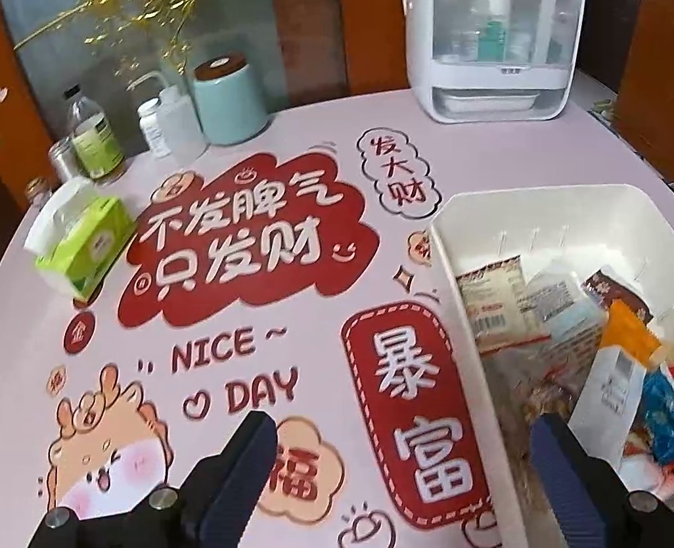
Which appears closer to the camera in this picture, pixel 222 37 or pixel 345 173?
pixel 345 173

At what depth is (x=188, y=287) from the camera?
0.451m

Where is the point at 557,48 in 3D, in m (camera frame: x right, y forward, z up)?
(0.321, 0.488, 0.362)

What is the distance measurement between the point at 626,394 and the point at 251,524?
0.968 feet

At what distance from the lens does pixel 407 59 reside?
0.619 metres

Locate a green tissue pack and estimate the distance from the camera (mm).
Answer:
[87,243], 451 mm

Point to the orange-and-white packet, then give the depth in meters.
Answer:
(619,368), 0.209 meters

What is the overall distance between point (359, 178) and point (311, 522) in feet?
1.364

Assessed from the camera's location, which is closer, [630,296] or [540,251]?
[630,296]

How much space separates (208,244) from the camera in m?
0.494

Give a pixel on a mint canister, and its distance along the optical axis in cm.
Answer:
(228,98), 58.4 cm

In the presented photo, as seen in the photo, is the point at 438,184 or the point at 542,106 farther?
the point at 542,106

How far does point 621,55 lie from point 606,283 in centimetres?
280.8

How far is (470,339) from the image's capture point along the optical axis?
10.15 inches

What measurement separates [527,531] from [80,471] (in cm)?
40.7

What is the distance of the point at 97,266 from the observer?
473 millimetres

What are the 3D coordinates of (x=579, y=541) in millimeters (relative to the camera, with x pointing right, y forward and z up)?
(53, 64, -60)

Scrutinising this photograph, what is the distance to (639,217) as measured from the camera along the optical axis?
34.5 centimetres

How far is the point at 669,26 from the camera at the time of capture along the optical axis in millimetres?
1178

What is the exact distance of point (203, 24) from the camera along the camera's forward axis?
59.3cm
